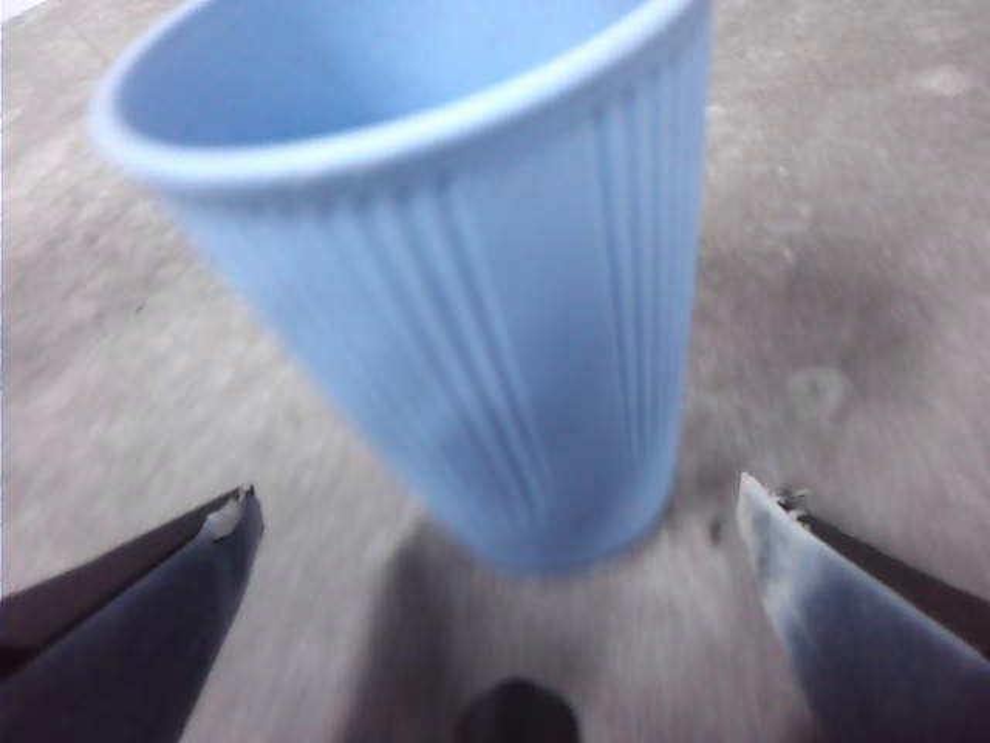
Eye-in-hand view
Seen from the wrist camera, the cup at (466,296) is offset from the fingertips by 0.5cm to the left.
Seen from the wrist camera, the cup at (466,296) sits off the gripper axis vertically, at 5.2cm up.
